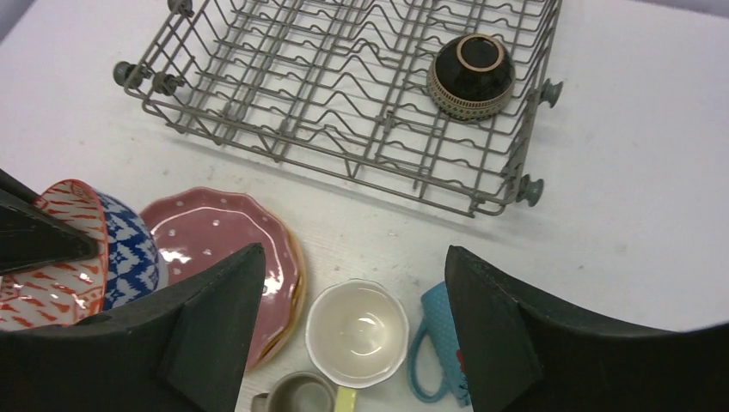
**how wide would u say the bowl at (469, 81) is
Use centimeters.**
10.5

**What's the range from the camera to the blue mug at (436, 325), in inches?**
13.7

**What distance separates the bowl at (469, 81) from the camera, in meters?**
0.435

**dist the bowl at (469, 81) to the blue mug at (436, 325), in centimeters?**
27.7

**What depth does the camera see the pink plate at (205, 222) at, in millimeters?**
401

